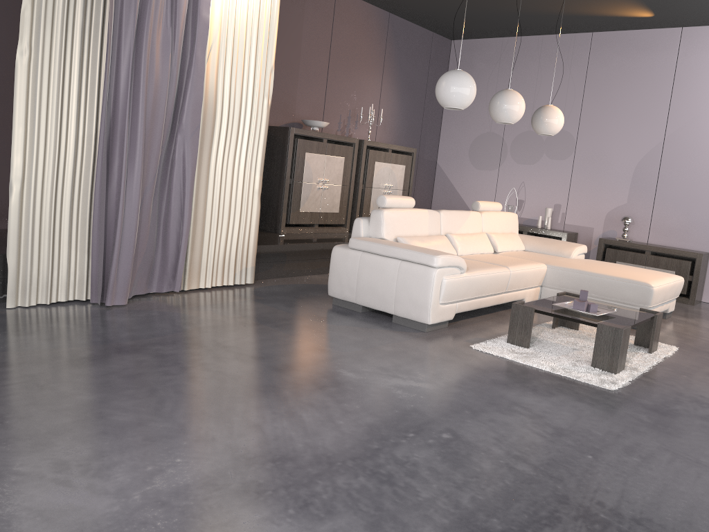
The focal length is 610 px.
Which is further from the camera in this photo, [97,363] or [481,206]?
[481,206]

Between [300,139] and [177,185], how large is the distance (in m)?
2.22

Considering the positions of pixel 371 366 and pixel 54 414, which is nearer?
pixel 54 414

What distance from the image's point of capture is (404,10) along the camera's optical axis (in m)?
7.46

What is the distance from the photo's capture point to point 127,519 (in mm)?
1699

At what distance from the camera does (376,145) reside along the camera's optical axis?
23.6 ft

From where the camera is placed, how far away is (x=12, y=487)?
1794mm

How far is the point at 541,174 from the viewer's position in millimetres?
7932

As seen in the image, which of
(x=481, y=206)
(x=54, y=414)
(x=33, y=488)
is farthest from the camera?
(x=481, y=206)

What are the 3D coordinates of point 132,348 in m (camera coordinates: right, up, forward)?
(-1.14, -0.58, 3.14)

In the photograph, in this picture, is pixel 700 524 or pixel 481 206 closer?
pixel 700 524

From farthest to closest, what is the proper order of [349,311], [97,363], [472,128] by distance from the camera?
[472,128]
[349,311]
[97,363]

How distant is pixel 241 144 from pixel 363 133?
3093mm

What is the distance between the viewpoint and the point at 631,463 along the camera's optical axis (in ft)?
7.96

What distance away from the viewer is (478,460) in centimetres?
230

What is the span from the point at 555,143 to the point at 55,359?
259 inches

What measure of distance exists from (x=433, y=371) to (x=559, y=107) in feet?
18.1

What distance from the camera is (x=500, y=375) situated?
335 centimetres

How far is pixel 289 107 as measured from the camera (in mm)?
6584

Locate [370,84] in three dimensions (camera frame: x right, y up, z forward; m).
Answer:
(0.19, 1.85, 7.55)

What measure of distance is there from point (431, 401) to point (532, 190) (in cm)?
568

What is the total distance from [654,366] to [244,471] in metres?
2.93

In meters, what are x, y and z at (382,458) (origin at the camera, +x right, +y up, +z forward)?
(0.10, -0.81, 2.23)
